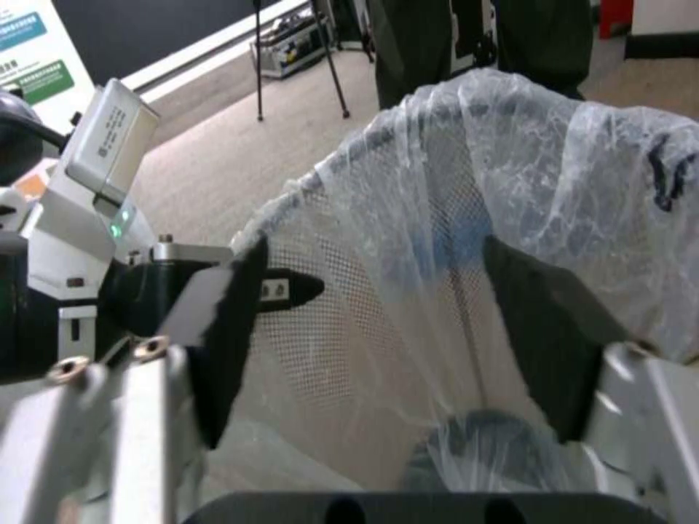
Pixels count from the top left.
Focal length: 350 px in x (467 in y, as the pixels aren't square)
### Need to know the nearer one: the spot at <439, 21> or the spot at <609, 67>.
the spot at <439, 21>

### Camera-to-spot at <561, 52> range?
56.8 cm

### From where this photo was taken, how far away is the spot at <274, 132>?
157.5 cm

### Tell me the distance between the camera and the spot at <456, 121>.
20.5 cm

### I want to know how far the spot at <609, 67> is from the spot at <253, 204>.
105.9 cm

### Is the spot at <253, 204> less than 280 cm out from the lens? Answer yes or no.
yes

